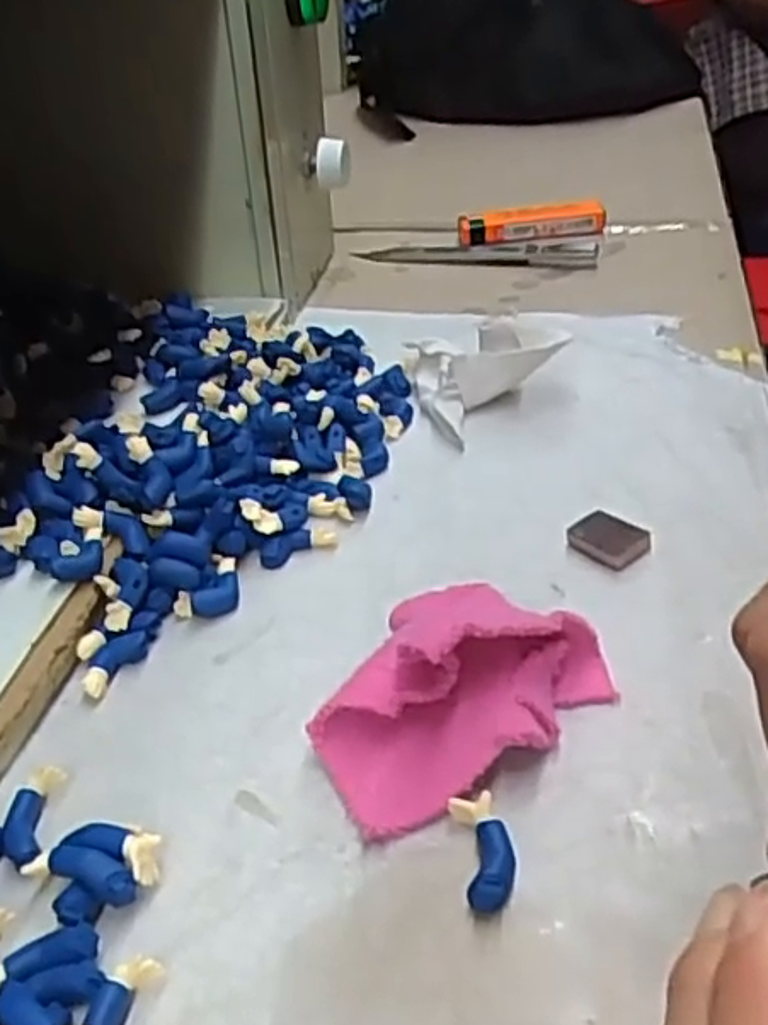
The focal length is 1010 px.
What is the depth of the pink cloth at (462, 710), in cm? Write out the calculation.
Endpoints: (324, 771), (580, 616)
Physical size ≈ 8.2 cm
Size in pixels = √((580 - 324)² + (771 - 616)²) = 299 px
Depth = focal length × physical size / size in pixels = 1010 × 8.2 / 299 = 27.7 cm
